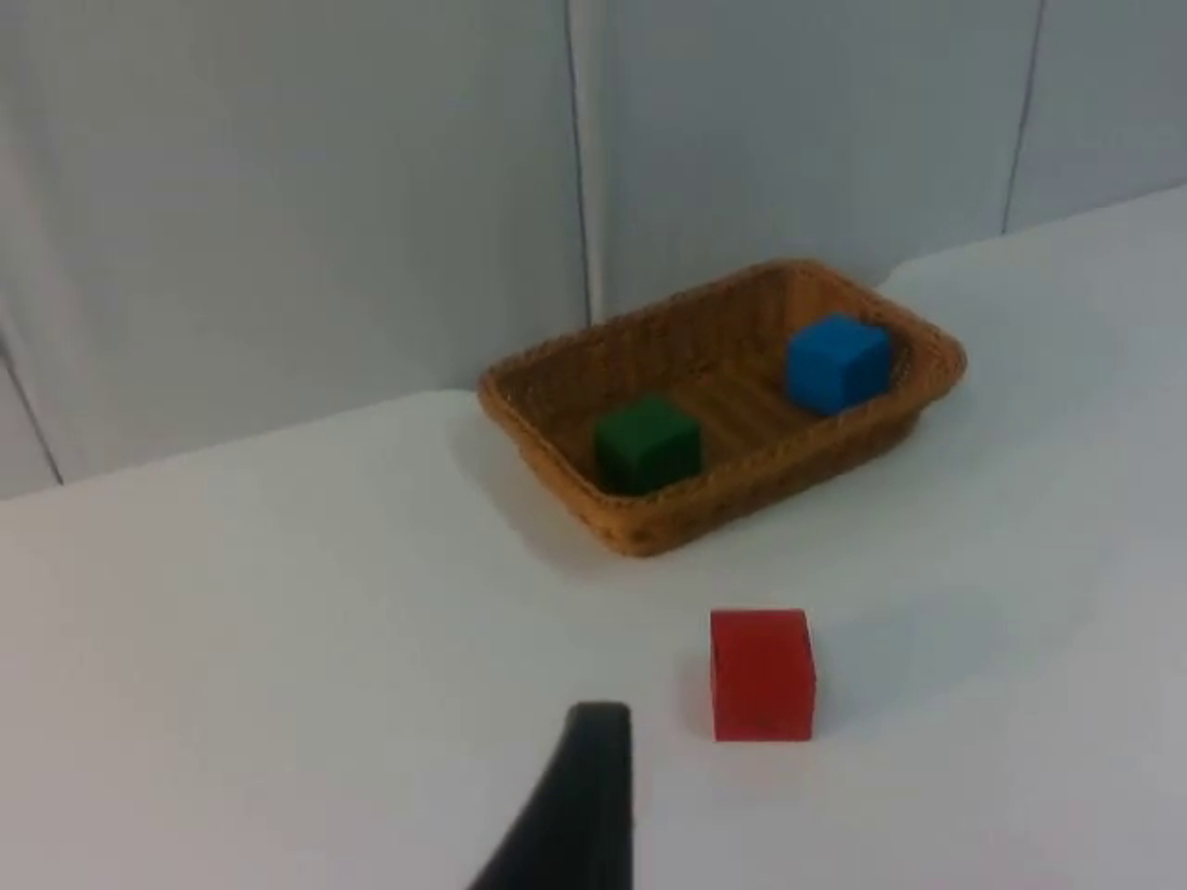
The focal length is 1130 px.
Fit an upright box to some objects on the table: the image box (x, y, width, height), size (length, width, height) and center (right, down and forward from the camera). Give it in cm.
- red cube: [710, 610, 106, 132]; [5.0, 4.3, 5.0]; [8.5, 12.2, 58.3] cm

